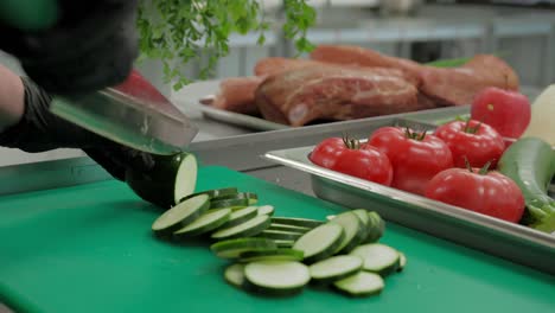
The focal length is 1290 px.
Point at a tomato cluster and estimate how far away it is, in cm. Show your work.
Location: (431, 165)
Edge pixels: (317, 146), (521, 191)
Apparent size = √((521 − 317)² + (191 − 146)²) = 209 px
Physical size ≈ 19.8 cm
Depth = focal length × physical size ÷ apparent size = 1290 × 19.8 ÷ 209 = 122.2 cm
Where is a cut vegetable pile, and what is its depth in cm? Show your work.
Location: (285, 244)
Edge pixels: (157, 218), (401, 268)
Apparent size = √((401 − 157)² + (268 − 218)²) = 249 px
Physical size ≈ 20.3 cm
Depth = focal length × physical size ÷ apparent size = 1290 × 20.3 ÷ 249 = 105.2 cm
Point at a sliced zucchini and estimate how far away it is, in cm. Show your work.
Location: (165, 179)
Edge pixels: (132, 189), (197, 168)
Apparent size = √((197 − 132)² + (189 − 168)²) = 68 px
Physical size ≈ 6.3 cm
Depth = focal length × physical size ÷ apparent size = 1290 × 6.3 ÷ 68 = 119.5 cm
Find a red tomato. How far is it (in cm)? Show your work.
Location: (478, 192)
Edge pixels: (429, 181), (523, 203)
Apparent size = √((523 − 429)² + (203 − 181)²) = 97 px
Physical size ≈ 8.4 cm
Depth = focal length × physical size ÷ apparent size = 1290 × 8.4 ÷ 97 = 111.7 cm
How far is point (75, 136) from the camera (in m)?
1.175
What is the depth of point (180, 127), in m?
1.045
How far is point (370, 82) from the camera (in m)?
1.509
